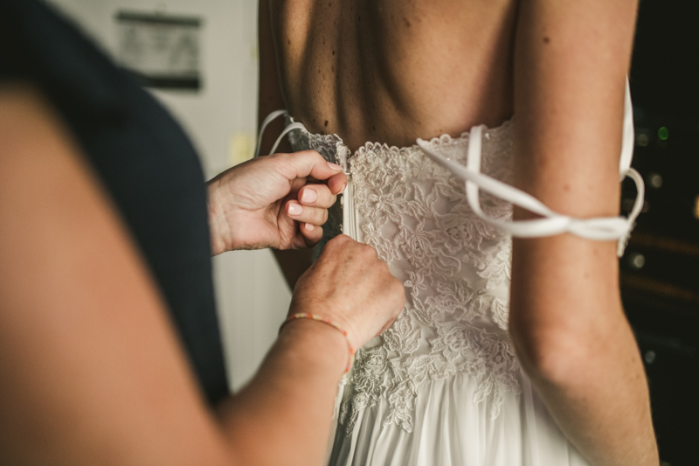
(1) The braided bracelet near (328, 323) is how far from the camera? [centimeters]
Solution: Estimated at 47.8 centimeters.
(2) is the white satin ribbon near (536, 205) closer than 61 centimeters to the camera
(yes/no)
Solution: Yes
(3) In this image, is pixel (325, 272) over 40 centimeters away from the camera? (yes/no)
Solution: Yes
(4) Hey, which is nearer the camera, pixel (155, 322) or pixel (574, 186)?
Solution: pixel (155, 322)
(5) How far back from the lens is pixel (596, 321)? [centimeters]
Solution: Looks like 47.6 centimeters.
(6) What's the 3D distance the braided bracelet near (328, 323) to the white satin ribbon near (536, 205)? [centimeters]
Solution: Straight line: 18.5 centimeters.
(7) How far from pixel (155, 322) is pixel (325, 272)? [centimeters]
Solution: roughly 24.0 centimeters
